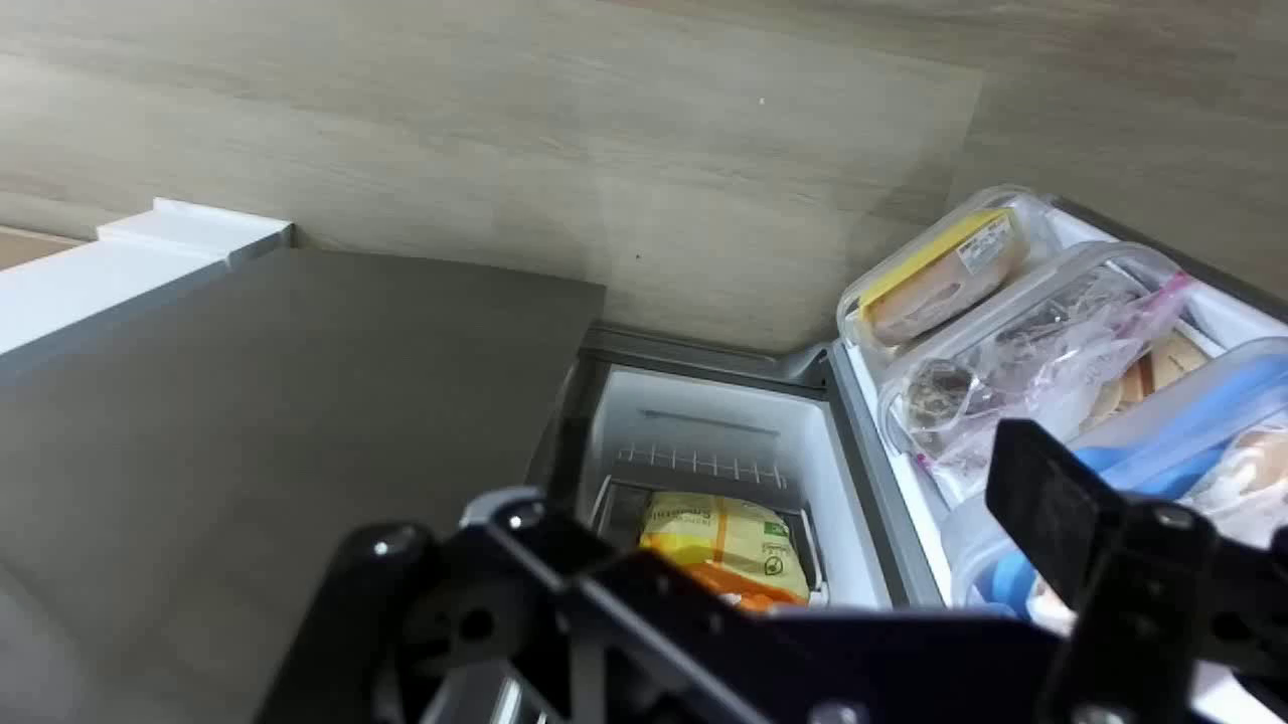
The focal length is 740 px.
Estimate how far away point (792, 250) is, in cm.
104.9
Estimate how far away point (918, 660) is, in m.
0.088
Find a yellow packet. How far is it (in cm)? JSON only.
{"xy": [720, 543], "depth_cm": 89.7}
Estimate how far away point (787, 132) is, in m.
0.974
